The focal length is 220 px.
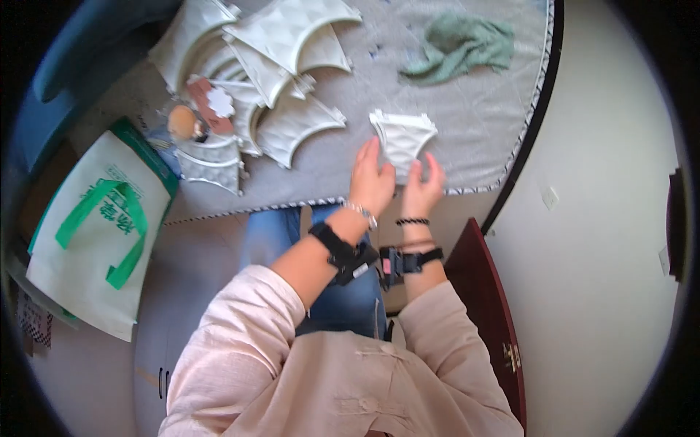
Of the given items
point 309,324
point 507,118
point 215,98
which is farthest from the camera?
point 309,324

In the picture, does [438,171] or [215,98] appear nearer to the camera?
[215,98]

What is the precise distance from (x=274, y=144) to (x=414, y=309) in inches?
13.80

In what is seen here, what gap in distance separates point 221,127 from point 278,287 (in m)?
0.245

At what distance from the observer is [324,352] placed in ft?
0.726

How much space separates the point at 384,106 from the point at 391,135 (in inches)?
2.00

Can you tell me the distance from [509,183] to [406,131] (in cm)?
101.9

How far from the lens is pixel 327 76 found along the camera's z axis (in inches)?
10.70

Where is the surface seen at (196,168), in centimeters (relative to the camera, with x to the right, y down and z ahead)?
(-28.0, -11.1, 34.6)

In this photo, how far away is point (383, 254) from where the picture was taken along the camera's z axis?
0.388 m

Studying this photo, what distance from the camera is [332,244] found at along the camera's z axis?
0.267m

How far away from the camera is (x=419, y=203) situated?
35.5 centimetres

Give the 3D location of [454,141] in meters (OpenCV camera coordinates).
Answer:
(0.214, -0.165, 0.372)

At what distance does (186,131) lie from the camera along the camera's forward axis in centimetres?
25.6

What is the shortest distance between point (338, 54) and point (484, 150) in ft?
1.133

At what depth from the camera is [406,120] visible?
32.2 cm

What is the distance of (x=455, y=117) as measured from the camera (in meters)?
0.331

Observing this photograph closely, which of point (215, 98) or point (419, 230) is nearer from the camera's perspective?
point (215, 98)

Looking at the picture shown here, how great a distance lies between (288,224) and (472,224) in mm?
1121

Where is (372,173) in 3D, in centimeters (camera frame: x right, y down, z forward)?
(3.9, -7.1, 29.4)

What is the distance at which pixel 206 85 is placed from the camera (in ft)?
0.671

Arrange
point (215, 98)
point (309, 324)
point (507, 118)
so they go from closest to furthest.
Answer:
point (215, 98) → point (507, 118) → point (309, 324)
